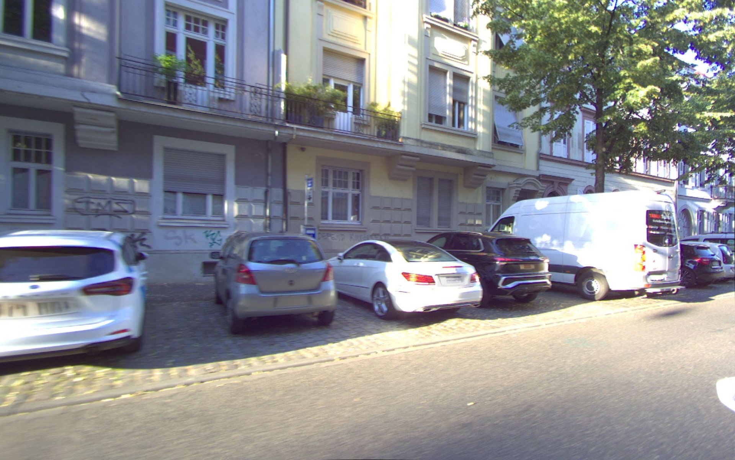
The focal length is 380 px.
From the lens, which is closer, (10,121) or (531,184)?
(10,121)

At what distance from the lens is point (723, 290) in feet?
37.2

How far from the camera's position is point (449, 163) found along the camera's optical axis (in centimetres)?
1534

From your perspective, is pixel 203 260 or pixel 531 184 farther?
pixel 531 184

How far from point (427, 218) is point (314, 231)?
201 inches

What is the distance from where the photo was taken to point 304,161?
12.3 m

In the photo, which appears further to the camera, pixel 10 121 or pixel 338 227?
pixel 338 227

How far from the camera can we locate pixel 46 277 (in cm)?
374

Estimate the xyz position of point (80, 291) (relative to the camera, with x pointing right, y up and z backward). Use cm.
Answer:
(-294, -57, -383)

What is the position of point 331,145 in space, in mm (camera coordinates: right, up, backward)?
(-1290, 2775, -12414)

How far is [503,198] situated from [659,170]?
14.8 metres

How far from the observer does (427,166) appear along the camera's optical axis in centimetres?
1482

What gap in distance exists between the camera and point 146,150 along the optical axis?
10.0m

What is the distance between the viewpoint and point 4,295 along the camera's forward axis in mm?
3514

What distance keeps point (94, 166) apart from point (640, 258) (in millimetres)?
13247

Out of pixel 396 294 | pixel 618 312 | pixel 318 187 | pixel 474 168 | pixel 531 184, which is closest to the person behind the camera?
pixel 396 294

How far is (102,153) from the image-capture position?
31.4 ft

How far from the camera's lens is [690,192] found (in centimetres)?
2673

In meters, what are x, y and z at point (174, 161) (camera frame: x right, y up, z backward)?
(-5.48, 1.91, -10.54)

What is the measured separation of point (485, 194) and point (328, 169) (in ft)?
26.2

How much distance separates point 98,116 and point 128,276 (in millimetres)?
6683

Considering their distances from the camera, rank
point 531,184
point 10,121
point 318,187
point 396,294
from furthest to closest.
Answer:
point 531,184 → point 318,187 → point 10,121 → point 396,294

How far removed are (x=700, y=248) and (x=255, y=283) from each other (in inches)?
562
